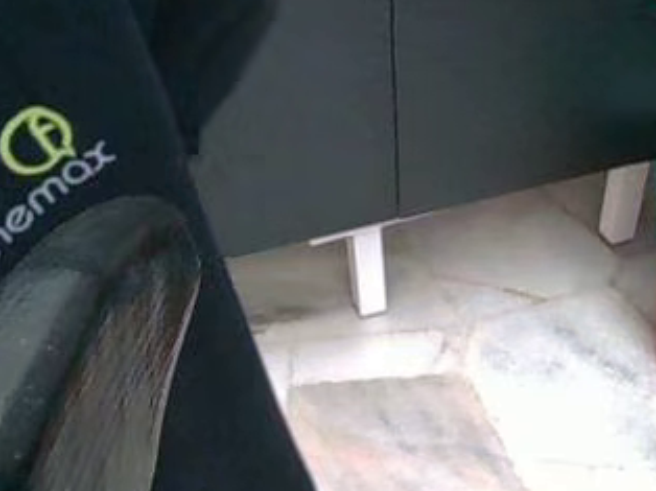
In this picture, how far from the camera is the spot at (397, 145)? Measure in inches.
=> About 35 inches
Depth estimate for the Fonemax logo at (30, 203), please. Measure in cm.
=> About 28 centimetres
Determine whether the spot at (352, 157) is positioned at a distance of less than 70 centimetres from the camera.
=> No
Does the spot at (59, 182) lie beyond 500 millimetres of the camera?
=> No
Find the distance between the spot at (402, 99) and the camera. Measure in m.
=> About 0.86 metres
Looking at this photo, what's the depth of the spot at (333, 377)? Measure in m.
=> About 1.06 metres
